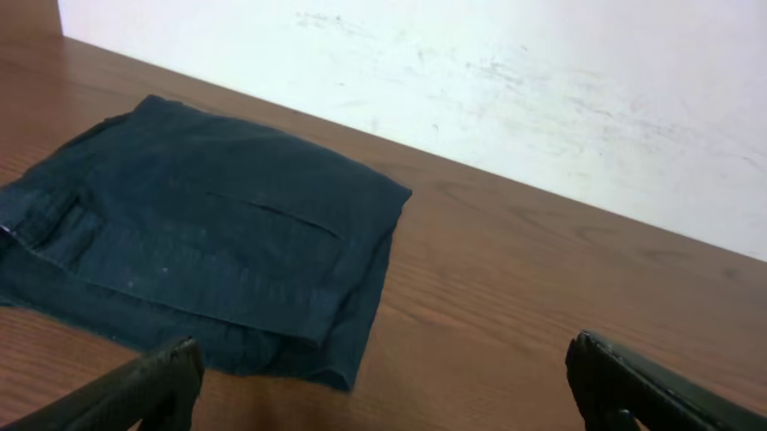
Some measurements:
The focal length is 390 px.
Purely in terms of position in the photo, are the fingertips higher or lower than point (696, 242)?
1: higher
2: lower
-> 2
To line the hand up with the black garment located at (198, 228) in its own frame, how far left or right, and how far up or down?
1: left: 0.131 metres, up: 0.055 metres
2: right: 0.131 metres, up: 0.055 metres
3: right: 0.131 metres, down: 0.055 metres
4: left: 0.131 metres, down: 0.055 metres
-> 4
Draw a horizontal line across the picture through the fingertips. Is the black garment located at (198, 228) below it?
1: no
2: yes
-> 1
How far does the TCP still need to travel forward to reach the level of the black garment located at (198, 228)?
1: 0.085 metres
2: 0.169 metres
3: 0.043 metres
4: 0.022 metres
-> 2
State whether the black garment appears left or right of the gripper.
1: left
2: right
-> 1
